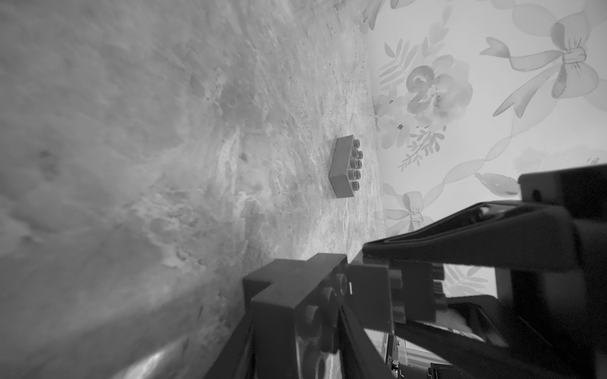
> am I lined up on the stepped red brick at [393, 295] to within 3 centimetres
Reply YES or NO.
NO
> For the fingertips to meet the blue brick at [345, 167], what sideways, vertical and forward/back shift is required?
The fingertips need to go 4.6 centimetres right, 1.3 centimetres up and 13.9 centimetres forward.
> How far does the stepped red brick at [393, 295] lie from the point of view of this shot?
About 11.0 centimetres.
